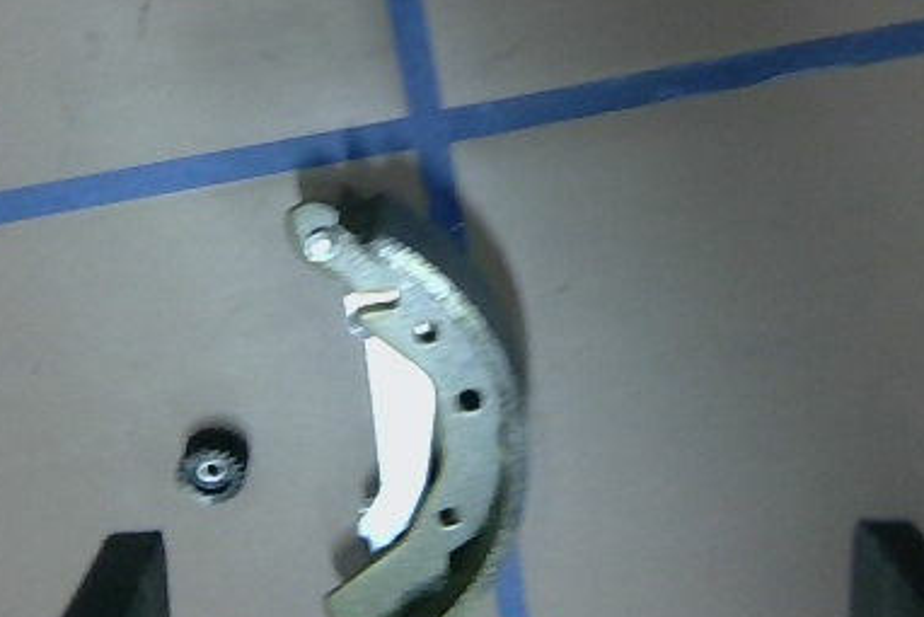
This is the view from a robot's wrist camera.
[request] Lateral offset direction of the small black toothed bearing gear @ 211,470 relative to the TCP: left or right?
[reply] Left.
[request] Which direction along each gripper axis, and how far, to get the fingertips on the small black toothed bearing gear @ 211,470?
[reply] Left 0.078 metres; down 0.065 metres; forward 0.184 metres.
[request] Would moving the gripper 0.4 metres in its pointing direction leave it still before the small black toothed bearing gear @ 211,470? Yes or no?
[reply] No.
